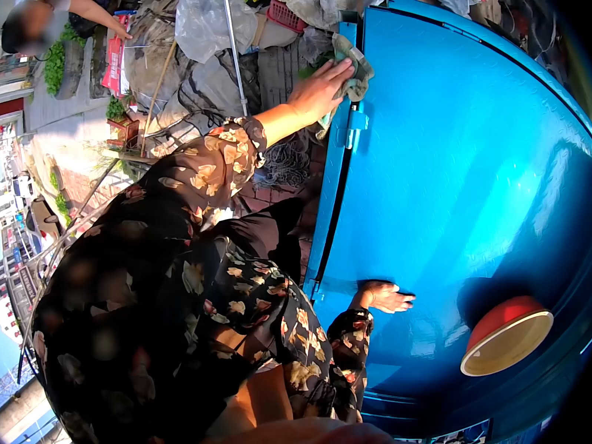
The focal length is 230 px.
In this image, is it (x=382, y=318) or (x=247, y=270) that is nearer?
(x=247, y=270)

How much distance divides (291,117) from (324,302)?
1.889 feet

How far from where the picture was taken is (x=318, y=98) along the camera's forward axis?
35.6cm

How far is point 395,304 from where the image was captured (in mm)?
586

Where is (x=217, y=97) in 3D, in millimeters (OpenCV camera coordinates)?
(-345, -572, 886)

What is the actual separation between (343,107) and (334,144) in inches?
3.32

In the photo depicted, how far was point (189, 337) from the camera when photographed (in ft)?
0.406

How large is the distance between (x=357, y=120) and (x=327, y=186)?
6.64 inches

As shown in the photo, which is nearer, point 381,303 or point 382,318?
point 381,303

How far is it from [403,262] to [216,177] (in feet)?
1.561

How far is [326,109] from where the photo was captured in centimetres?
38.3

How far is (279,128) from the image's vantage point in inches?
14.34

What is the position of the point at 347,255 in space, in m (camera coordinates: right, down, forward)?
(0.135, 0.087, 0.586)

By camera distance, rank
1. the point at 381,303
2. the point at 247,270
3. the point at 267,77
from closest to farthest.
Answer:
the point at 247,270
the point at 381,303
the point at 267,77

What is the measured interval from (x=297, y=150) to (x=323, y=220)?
2.085ft

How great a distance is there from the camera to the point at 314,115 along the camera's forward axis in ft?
1.246

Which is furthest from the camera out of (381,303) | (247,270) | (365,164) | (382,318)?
(382,318)

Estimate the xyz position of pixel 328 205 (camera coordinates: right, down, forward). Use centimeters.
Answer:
(7.8, -4.0, 54.3)

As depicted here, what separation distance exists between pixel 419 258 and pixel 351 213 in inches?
8.34

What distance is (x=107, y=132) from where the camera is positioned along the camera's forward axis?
4.224ft

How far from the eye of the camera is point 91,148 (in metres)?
1.279

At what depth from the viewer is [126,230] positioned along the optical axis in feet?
0.471
